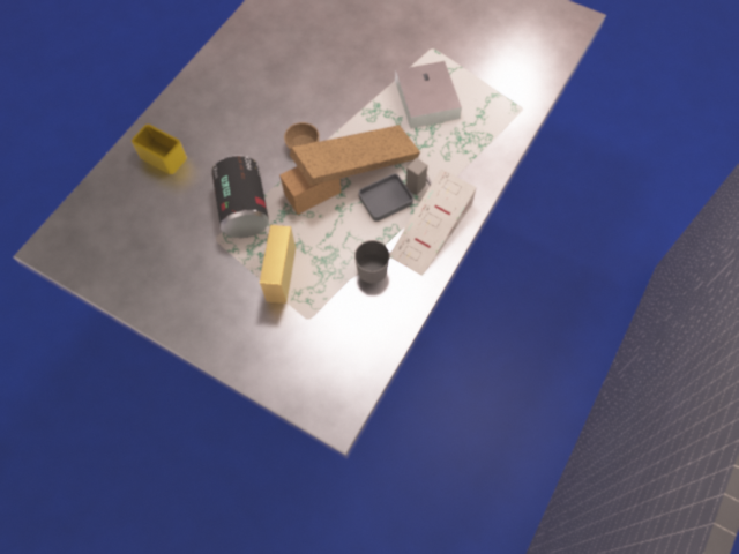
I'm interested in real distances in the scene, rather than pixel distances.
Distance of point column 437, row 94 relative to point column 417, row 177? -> 7.4 inches
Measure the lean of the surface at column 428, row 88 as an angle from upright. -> 90°
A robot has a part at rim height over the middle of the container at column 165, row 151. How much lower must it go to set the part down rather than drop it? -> 1.5 inches
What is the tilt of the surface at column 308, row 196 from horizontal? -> 89°
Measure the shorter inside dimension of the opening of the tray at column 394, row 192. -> 2.2 inches
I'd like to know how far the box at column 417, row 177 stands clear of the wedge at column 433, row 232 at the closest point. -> 0.7 inches
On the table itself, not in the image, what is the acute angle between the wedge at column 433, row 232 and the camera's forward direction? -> 35°
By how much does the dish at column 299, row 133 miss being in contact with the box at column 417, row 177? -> 6.3 inches
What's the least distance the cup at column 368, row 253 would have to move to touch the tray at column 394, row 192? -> 2.3 inches
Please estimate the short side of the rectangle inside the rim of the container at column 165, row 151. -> 1.4 inches
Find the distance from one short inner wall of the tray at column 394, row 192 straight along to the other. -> 2.7 inches
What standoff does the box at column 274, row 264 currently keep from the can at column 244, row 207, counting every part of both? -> 1.0 inches
